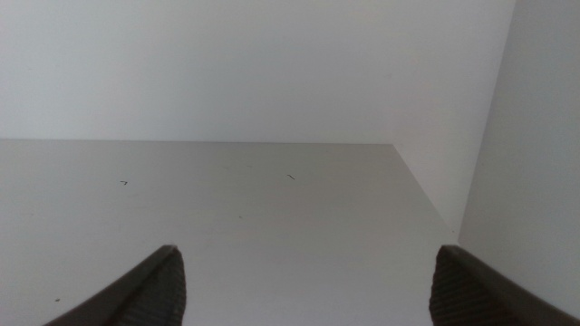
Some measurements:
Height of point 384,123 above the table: 37 mm
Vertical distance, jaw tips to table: 186 mm
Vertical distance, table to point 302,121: 37 mm
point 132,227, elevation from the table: 0 mm
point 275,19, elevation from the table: 194 mm
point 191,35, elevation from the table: 167 mm
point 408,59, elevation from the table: 141 mm
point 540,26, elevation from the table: 205 mm
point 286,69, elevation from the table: 122 mm
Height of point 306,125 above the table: 29 mm
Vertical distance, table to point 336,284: 0 mm
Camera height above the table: 265 mm
